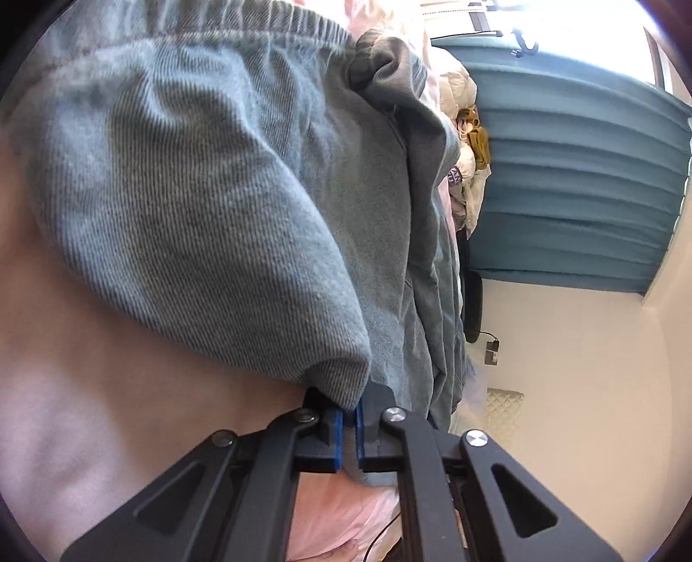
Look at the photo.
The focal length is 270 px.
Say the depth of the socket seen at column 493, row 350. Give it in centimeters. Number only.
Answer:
153.4
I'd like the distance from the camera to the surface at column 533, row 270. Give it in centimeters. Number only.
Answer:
166.0
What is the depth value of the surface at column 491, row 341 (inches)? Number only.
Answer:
62.9
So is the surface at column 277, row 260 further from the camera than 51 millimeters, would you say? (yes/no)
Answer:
yes
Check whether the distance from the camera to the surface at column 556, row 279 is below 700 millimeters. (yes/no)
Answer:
no
